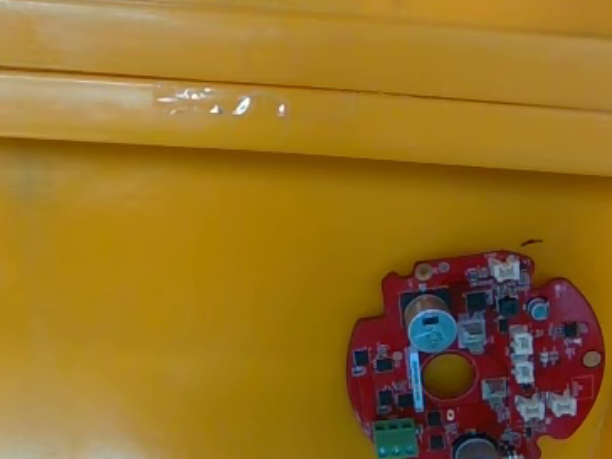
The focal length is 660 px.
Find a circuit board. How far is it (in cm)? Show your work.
Pixel: (528, 360)
Edge pixels: (349, 357), (603, 370)
Size in pixels = sqrt((603 - 349)^2 + (370 - 357)^2) = 254 px
True size: about 9.0 cm
Distance = focal length * true size / size in pixels = 660 * 9.0 / 254 = 23.4 cm
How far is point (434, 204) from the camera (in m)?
0.229
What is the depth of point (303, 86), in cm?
15.4
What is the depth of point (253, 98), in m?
0.153
